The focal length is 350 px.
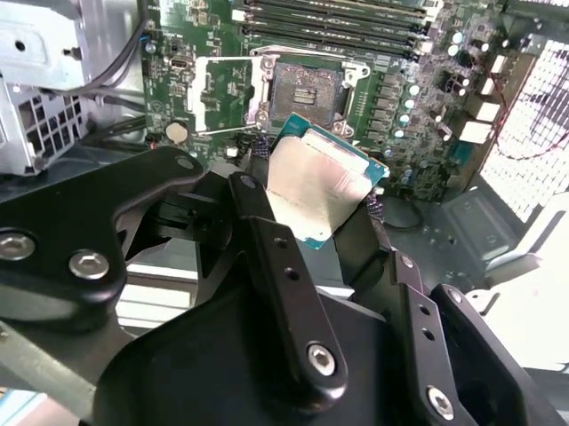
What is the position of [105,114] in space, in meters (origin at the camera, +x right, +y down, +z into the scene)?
(-0.175, -0.095, 0.345)

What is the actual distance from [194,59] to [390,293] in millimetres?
270

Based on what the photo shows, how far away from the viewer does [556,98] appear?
235 mm

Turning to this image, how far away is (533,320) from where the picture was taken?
0.260 meters

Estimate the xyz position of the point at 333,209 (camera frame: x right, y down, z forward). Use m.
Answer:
(0.022, -0.001, 0.151)

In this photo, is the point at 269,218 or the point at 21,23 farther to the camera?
the point at 21,23

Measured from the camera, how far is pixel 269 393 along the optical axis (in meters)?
0.060

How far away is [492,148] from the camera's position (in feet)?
0.982

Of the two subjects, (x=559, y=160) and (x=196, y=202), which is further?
(x=559, y=160)

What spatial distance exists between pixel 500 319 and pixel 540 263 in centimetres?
5.3

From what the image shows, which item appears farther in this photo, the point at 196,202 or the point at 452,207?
the point at 452,207

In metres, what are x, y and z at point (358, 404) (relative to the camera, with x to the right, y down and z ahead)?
(0.014, 0.036, 0.065)

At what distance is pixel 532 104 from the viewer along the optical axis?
0.259 metres

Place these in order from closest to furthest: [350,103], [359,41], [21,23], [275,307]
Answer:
[275,307] → [21,23] → [359,41] → [350,103]

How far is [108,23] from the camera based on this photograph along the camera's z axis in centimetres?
29.6

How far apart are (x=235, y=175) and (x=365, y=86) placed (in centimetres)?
23.6

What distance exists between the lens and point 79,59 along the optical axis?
0.223m

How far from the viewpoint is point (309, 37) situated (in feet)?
0.932

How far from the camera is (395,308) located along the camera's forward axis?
3.72 inches

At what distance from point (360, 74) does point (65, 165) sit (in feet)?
0.942

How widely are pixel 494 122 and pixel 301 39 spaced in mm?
176

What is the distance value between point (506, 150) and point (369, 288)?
232 mm

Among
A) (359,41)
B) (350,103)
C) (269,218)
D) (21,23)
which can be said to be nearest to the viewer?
(269,218)
